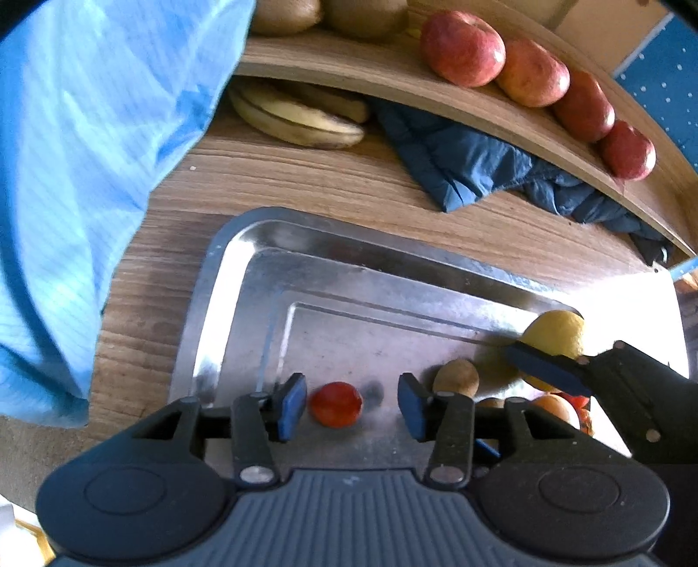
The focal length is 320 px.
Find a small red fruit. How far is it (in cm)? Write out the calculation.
Location: (335, 404)
Edge pixels: (331, 427), (340, 381)
Size in pixels = √((340 − 331)² + (427 − 381)²) = 47 px
Physical size ≈ 2.5 cm
Distance from the camera = focal length × physical size / size in pixels = 320 × 2.5 / 47 = 17.0 cm
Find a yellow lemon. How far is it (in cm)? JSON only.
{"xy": [553, 333], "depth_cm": 17.2}
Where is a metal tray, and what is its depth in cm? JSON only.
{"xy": [321, 298], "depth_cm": 18.8}
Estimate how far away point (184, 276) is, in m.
0.172
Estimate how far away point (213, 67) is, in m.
0.143
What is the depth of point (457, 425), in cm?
7.9
